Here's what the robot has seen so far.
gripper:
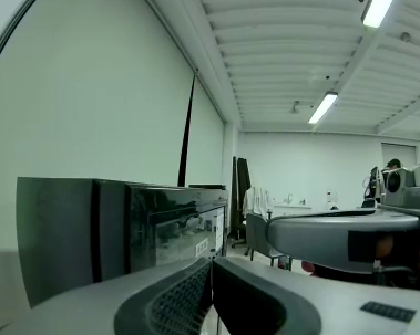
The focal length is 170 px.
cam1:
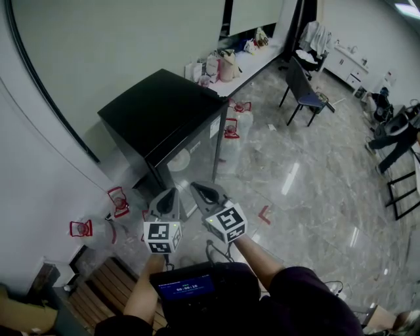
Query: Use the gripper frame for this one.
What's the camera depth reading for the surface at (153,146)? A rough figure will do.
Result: Looks like 4 feet.
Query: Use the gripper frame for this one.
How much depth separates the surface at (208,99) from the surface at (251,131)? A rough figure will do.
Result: About 6 feet further away.
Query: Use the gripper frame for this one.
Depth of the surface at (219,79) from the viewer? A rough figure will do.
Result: 8 feet from the camera.
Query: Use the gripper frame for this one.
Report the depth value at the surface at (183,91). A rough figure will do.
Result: 6 feet, roughly.
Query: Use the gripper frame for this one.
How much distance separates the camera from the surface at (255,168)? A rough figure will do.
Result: The surface at (255,168) sits about 14 feet away.
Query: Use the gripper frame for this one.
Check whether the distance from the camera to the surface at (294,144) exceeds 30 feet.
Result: no
